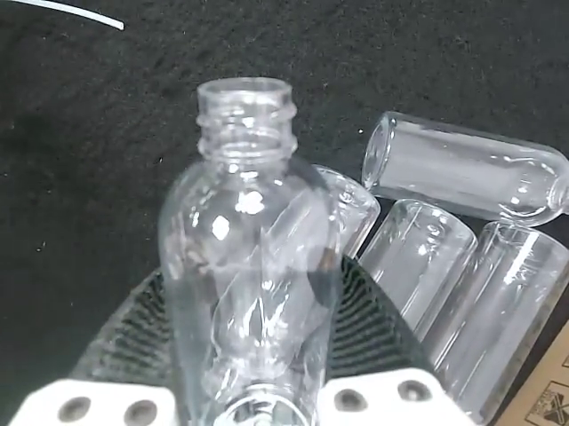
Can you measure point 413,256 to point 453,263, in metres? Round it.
roughly 0.02 m

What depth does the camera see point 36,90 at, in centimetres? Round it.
Its depth is about 22 cm.

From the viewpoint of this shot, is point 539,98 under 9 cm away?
no

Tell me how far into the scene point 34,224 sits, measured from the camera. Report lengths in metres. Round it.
Around 0.21 m.

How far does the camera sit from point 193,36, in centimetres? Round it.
Depth: 22 cm.

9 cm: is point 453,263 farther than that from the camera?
yes

